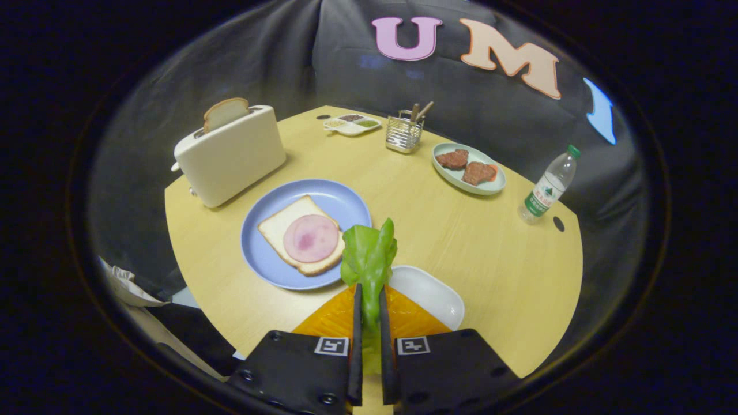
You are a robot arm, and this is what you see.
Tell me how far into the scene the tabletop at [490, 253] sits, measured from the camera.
28.4 centimeters.

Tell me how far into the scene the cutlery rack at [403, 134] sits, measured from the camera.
41.3 centimeters.

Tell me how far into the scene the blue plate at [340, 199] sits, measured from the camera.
31.8 centimeters.

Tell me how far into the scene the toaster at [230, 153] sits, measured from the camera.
25.0 centimeters.

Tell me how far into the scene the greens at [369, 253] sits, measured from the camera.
14.9 centimeters.

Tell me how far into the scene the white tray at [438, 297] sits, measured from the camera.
22.6 centimeters.

